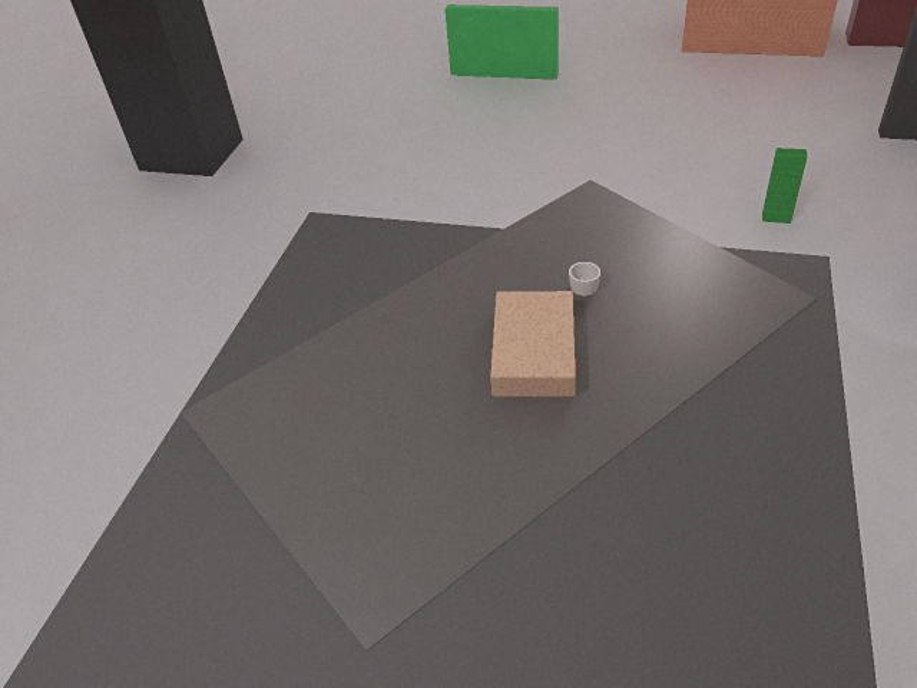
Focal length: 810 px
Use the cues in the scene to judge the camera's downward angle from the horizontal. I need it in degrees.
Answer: 44°
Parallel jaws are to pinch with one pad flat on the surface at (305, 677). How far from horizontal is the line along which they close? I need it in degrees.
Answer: 90°
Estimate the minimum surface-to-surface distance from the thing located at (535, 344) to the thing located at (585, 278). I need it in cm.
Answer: 2.8cm
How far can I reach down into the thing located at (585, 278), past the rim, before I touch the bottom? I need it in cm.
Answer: 2.3cm
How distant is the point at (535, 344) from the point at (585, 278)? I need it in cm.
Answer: 17.0cm
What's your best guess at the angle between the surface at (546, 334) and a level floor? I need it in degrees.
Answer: 0°
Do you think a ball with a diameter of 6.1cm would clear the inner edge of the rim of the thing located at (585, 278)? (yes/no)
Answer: No
